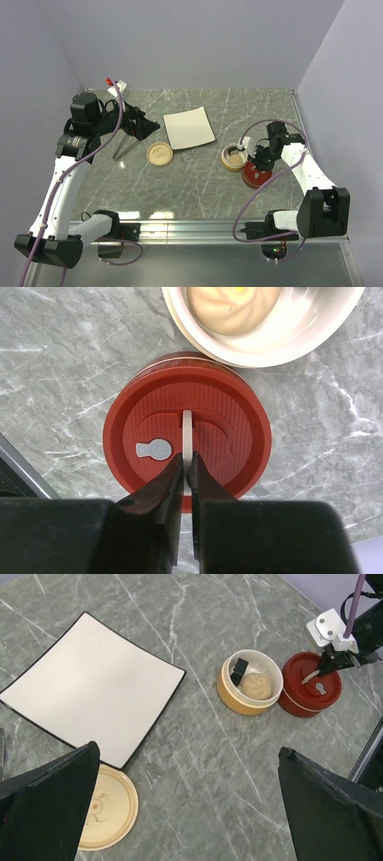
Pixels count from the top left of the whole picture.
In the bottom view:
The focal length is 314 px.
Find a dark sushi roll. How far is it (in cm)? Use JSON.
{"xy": [239, 668], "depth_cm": 55.3}
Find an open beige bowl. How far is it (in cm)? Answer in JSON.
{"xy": [227, 692], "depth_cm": 54.4}
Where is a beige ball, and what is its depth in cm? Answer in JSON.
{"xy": [255, 686], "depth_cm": 55.8}
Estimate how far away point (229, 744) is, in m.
0.547
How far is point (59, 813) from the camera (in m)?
0.109
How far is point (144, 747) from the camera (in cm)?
50.3
